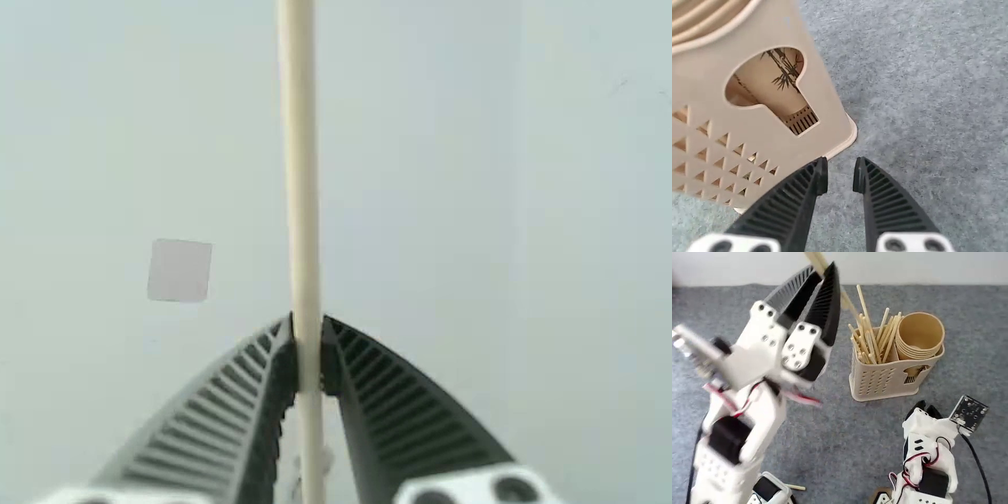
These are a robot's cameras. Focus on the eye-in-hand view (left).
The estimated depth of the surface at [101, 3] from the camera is 521 millimetres.
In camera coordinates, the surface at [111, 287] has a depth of 527 millimetres.
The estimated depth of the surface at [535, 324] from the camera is 572 millimetres.
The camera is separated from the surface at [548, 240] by 567 millimetres.
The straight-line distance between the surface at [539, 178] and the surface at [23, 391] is 579 millimetres.
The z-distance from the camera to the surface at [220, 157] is 531 millimetres.
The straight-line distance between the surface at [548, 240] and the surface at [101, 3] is 528 millimetres.
